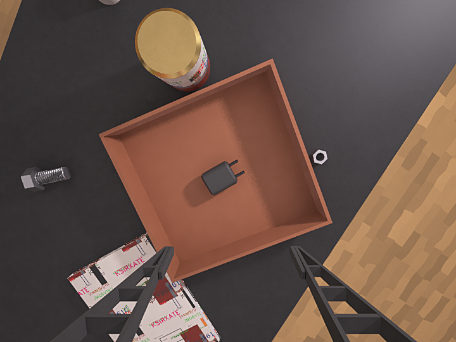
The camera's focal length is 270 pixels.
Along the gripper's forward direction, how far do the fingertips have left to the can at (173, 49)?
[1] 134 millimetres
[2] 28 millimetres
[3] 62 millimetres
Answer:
1
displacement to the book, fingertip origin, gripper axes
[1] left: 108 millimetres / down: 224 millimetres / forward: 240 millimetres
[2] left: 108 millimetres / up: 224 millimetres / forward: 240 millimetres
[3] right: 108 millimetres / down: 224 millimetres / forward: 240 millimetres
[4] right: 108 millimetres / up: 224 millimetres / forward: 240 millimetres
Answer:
1
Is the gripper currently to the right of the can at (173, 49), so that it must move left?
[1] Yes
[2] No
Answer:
1
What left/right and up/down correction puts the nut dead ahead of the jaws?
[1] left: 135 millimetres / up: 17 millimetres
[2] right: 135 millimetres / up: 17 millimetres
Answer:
2
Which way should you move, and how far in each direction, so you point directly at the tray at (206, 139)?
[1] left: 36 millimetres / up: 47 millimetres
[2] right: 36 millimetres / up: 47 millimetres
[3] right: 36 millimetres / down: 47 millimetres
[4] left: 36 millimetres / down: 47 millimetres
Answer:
1
